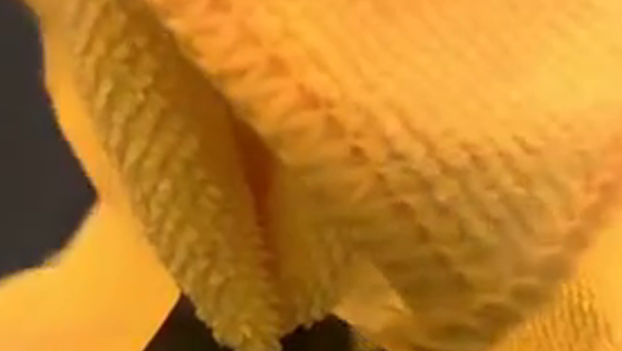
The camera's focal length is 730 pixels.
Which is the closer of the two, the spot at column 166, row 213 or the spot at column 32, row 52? The spot at column 166, row 213.
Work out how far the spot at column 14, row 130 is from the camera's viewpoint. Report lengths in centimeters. 50.3 cm.
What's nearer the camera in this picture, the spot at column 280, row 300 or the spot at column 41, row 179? The spot at column 280, row 300.
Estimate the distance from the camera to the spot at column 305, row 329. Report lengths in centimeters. 8.4 cm.
